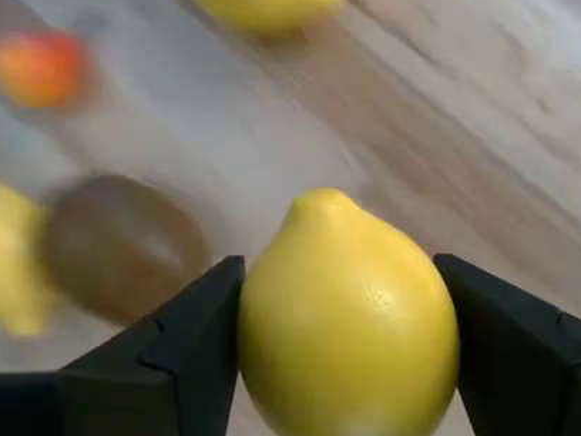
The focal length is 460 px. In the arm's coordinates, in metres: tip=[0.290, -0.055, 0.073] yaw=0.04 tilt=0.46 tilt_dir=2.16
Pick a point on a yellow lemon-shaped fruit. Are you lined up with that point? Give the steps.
Yellow lemon-shaped fruit: pixel (348, 325)
Going straight down, the gripper lands at: (348, 272)
Error right in the picture ≈ 0.006 m
Error up in the picture ≈ -0.004 m
Picture right, in the arm's axes = (cos(yaw), sin(yaw)) = (cos(0.04), sin(0.04)) = (0.999, 0.040)
Picture up, in the arm's axes = (-sin(yaw), cos(yaw)) = (-0.040, 0.999)
Move = error right × picture right + error up × picture up = 0.006 × (0.999, 0.040) + (-0.004) × (-0.040, 0.999) = (0.006, -0.004) m
Goal = tip + move = (0.290, -0.055) + (0.006, -0.004) = (0.296, -0.059) m
Length of the move = √(0.006² + (-0.004)²) = 0.007 m
Lined up (within 0.02 m)? 0.007 < 0.02, so yes
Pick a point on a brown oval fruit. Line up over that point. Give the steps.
Brown oval fruit: pixel (124, 248)
Going straight down, the gripper lands at: (348, 272)
Error right in the picture ≈ -0.082 m
Error up in the picture ≈ 0.001 m
Picture right, in the arm's axes = (cos(yaw), sin(yaw)) = (cos(0.04), sin(0.04)) = (0.999, 0.040)
Picture up, in the arm's axes = (-sin(yaw), cos(yaw)) = (-0.040, 0.999)
Move = error right × picture right + error up × picture up = -0.082 × (0.999, 0.040) + 0.001 × (-0.040, 0.999) = (-0.082, -0.002) m
Goal = tip + move = (0.290, -0.055) + (-0.082, -0.002) = (0.208, -0.057) m
Length of the move = √((-0.082)² + (-0.002)²) = 0.082 m
Lined up to begin with (within 0.02 m)? 0.082 ≥ 0.02, so no
